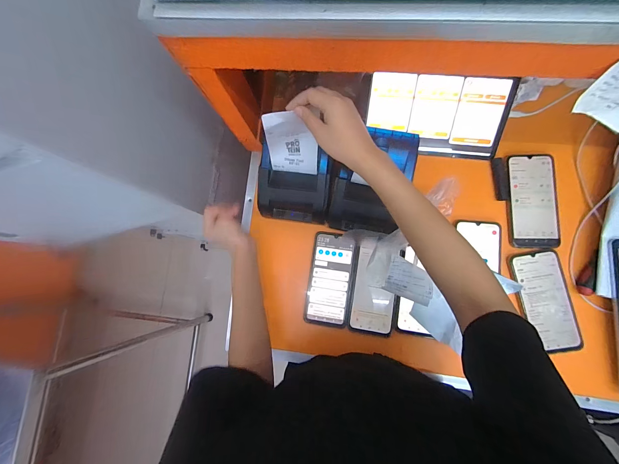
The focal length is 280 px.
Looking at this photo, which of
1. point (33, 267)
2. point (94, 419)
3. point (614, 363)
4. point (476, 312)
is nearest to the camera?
point (476, 312)

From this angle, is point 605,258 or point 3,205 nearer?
point 605,258

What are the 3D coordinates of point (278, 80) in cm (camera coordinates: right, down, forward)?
(-6.3, -31.5, 58.4)

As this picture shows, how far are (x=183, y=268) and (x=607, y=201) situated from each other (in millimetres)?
1621

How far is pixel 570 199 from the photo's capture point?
1.696 feet

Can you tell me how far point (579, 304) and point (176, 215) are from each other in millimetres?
1127

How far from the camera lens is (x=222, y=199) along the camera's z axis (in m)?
0.752

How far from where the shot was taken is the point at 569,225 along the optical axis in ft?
1.668

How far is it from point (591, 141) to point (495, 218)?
20.4 centimetres

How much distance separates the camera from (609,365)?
0.461 meters

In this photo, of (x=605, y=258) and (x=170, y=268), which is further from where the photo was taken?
(x=170, y=268)

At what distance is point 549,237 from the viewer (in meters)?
0.497

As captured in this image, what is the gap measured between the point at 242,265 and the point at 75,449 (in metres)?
1.786

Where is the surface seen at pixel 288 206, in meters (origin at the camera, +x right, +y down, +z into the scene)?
(-0.038, -0.046, 0.511)

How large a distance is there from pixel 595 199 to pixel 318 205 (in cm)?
48.2

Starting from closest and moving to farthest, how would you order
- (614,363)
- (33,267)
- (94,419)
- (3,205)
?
1. (614,363)
2. (3,205)
3. (94,419)
4. (33,267)

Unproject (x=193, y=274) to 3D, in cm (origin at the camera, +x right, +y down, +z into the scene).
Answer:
(-64.9, 23.8, 157.3)

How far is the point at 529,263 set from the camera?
495 mm

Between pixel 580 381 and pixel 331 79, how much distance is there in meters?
0.691

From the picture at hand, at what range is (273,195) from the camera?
0.503m

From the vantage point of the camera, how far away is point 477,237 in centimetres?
51.0

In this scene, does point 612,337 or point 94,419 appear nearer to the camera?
point 612,337

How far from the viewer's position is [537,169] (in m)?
0.510
